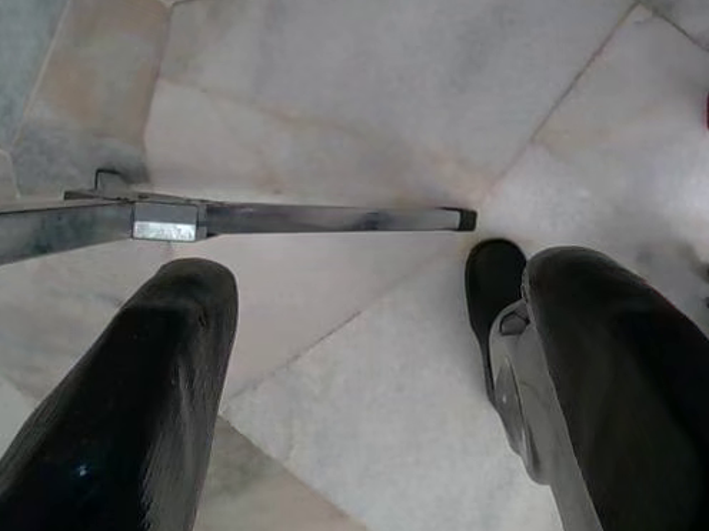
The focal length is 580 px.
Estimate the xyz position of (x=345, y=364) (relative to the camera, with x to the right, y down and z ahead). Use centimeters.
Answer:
(-1.0, 11.2, 66.1)

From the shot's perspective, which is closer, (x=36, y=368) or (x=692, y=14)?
(x=692, y=14)

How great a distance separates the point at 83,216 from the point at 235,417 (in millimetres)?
473

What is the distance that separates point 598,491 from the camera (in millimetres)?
80

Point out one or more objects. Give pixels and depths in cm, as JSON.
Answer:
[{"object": "marble floor", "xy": [358, 64], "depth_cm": 61.5}]

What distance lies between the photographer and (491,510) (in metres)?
0.66

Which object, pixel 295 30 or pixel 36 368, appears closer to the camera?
pixel 295 30

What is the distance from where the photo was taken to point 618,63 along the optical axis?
1.913 ft

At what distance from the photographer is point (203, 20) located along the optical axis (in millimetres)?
630

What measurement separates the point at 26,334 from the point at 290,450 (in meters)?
0.36

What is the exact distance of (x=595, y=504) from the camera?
8.0 centimetres

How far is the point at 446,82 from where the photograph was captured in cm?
60.7

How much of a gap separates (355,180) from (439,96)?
0.13 m

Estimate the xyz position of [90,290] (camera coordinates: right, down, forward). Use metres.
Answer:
(-0.316, 0.030, 0.694)

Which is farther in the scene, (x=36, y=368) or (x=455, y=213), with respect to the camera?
(x=36, y=368)

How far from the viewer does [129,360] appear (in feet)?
0.21

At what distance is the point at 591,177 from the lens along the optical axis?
602 mm

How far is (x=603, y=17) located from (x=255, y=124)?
37.8 cm
